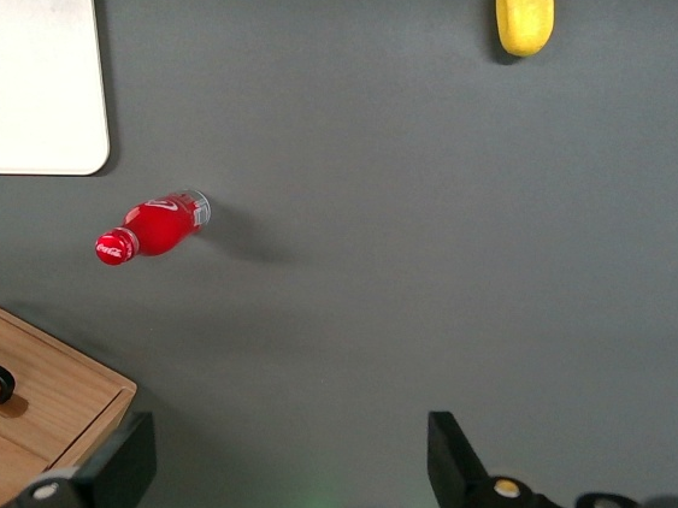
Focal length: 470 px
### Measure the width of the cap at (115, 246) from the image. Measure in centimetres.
3.2 centimetres

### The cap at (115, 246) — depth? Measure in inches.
14.6 inches

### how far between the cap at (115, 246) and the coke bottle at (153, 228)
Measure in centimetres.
5.0 centimetres

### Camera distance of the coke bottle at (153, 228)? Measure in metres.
0.416 metres

